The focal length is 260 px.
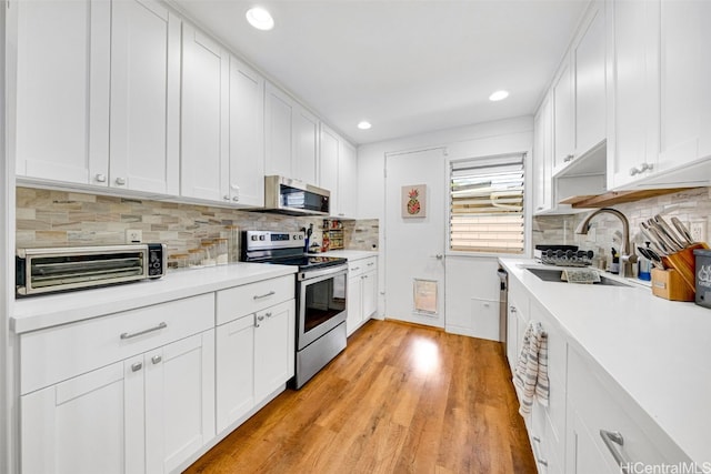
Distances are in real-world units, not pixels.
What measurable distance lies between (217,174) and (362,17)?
4.42 feet

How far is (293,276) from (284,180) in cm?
82

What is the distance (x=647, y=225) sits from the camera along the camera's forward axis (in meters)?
1.22

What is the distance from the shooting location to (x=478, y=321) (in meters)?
2.98

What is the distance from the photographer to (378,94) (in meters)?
2.42

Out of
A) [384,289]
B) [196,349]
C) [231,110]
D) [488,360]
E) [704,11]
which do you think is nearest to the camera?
[704,11]

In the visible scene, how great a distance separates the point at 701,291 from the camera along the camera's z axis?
3.32 ft

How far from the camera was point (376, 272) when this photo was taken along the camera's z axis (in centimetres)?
352

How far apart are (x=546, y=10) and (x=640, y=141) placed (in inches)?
41.5

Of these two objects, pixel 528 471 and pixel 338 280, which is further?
pixel 338 280

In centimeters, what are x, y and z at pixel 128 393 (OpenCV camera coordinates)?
(-90, 62, 101)

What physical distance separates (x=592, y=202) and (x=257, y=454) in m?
2.64

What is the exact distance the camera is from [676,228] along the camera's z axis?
44.4 inches

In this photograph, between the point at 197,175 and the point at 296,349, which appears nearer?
the point at 197,175

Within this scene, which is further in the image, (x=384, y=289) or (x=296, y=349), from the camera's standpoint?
(x=384, y=289)

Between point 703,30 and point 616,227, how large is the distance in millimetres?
1503

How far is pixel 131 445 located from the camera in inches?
40.3

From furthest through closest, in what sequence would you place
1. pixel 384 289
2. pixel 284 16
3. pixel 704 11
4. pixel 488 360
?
pixel 384 289
pixel 488 360
pixel 284 16
pixel 704 11

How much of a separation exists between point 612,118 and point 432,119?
1.91 meters

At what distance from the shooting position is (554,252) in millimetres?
2141

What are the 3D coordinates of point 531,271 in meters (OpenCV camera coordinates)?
(1.37, 0.27, 1.99)

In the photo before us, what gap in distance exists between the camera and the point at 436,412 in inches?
68.1

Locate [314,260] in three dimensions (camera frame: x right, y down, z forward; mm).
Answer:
(-377, 217, 2379)
